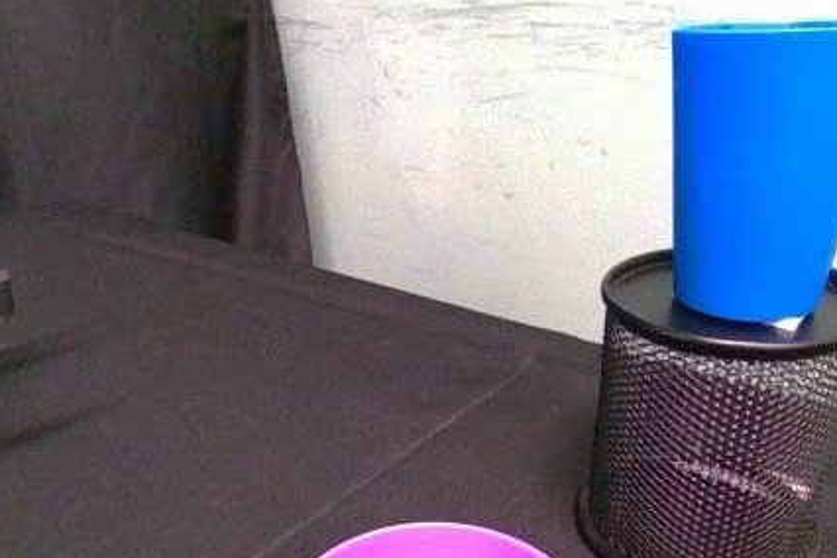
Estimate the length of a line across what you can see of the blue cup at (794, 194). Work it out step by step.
Physical size ≈ 8.3 cm
Edge pixels: (793, 25), (796, 316)
Apparent size = √((796 - 793)² + (316 - 25)²) = 291 px
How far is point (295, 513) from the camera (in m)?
0.318
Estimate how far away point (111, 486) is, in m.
0.342
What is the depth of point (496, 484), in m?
0.329
